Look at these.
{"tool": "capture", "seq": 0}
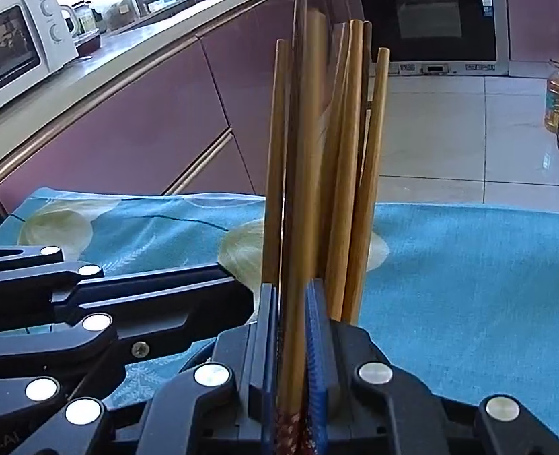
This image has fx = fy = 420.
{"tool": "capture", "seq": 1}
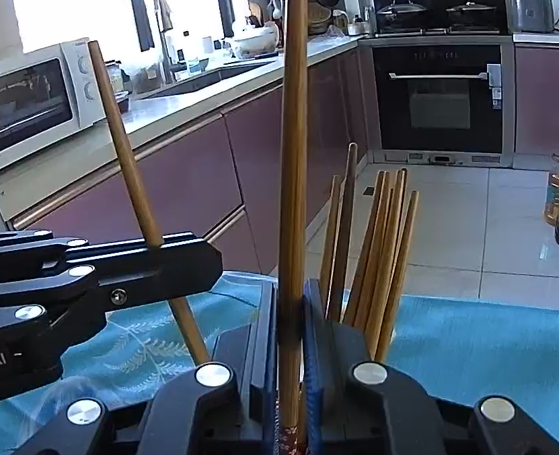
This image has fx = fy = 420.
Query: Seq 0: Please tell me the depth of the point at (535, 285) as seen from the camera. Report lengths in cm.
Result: approx. 23.2 cm
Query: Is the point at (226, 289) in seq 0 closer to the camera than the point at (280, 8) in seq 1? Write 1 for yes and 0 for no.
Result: 1
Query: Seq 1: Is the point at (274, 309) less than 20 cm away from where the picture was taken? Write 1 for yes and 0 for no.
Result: 1
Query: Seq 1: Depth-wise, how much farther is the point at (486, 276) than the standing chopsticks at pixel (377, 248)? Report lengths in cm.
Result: approx. 126.6 cm
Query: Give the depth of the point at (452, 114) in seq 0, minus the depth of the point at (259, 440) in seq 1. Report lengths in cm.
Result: 175.6 cm
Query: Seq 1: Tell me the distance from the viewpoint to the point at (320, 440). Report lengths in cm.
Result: approx. 7.0 cm
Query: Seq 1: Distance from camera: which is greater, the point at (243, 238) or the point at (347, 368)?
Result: the point at (243, 238)
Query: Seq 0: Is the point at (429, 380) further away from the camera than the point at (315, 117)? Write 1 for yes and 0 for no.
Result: 1
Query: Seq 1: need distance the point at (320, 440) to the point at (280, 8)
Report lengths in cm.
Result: approx. 260.6 cm
